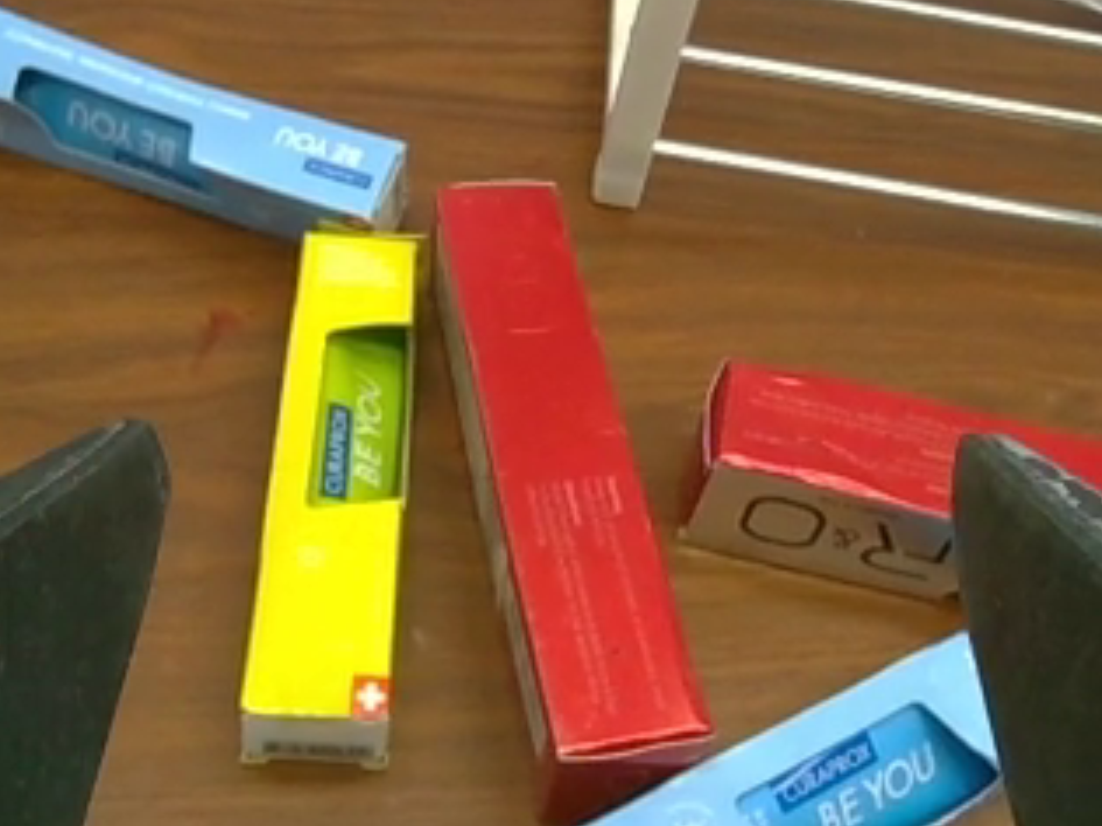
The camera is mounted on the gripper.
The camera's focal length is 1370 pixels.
Q: Does the yellow box at pixel 320,635 stay within the width that fits between gripper fingers opened to 0.05 m?
1. No 2. Yes
A: 2
Q: To head to the yellow box at pixel 320,635, should the red toothpaste box at pixel 827,470 move down or up in the image?
1. up 2. down
A: 2
Q: Would a person carrying the red toothpaste box at pixel 827,470 over to the yellow box at pixel 320,635 have to move it toward the right or the left side of the photo?
1. right 2. left
A: 2
